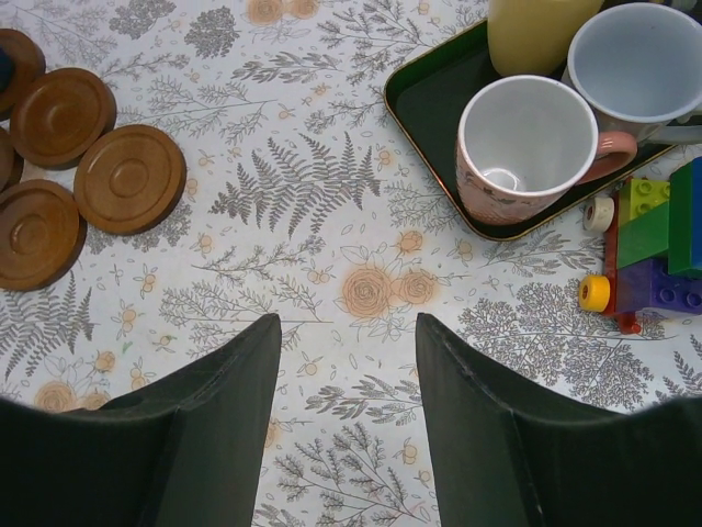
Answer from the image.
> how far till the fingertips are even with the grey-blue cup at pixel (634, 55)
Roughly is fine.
22 centimeters forward.
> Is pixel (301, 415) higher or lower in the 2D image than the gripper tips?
In the 2D image, pixel (301, 415) appears lower than the gripper tips.
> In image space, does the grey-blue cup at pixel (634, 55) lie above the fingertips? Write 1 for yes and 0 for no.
1.
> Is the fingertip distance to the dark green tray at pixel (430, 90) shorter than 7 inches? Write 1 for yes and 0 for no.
0
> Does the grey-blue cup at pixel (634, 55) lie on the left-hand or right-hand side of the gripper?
Confirmed: right.
